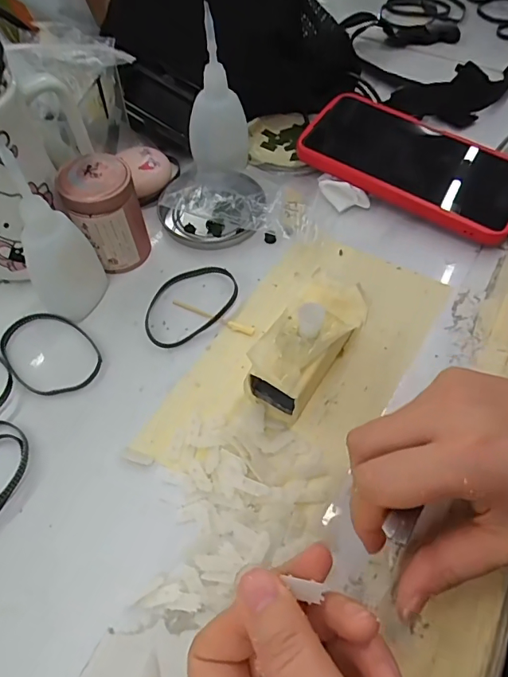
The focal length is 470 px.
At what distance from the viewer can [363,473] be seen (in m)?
0.197

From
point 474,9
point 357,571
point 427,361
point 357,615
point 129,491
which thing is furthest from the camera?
point 474,9

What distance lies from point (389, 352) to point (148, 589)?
0.186 m

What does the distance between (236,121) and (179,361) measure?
7.70 inches

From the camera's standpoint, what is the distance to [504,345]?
0.290 metres

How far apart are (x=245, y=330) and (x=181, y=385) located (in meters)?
0.054

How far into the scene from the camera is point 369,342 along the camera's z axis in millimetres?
293

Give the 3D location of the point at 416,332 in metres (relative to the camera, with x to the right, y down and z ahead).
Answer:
(0.102, -0.004, 0.297)

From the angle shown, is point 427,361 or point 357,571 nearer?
point 357,571

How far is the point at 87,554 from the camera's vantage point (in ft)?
0.758

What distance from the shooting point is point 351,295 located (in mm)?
271

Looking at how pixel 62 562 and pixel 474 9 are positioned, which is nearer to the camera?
pixel 62 562

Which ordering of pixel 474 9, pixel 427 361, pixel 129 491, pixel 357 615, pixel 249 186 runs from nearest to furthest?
1. pixel 357 615
2. pixel 129 491
3. pixel 427 361
4. pixel 249 186
5. pixel 474 9

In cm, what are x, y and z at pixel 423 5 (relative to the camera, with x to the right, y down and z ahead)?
(19.4, -38.0, 53.8)

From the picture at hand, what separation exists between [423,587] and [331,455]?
0.250 ft

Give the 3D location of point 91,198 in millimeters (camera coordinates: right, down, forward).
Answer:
(-96, -82, 276)

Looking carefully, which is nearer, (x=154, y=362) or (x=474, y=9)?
(x=154, y=362)

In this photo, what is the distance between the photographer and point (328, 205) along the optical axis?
354 millimetres

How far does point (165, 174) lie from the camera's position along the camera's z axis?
36.3 centimetres

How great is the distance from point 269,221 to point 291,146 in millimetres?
116

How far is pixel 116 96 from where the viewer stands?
37.2 cm

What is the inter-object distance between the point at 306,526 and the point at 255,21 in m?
0.355

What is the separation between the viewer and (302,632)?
152 mm
